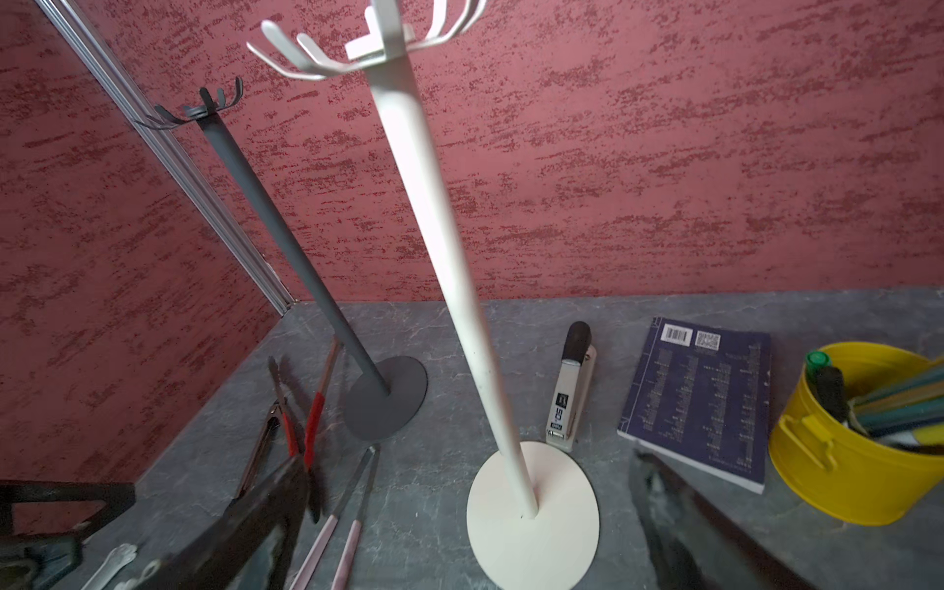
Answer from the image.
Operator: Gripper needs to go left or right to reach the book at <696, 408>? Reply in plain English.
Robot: Relative to my fingers, the book at <696, 408> is on my right.
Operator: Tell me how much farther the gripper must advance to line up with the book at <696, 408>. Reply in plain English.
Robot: Looking down the gripper's axis, the fingertips are behind the book at <696, 408> by 8.7 in.
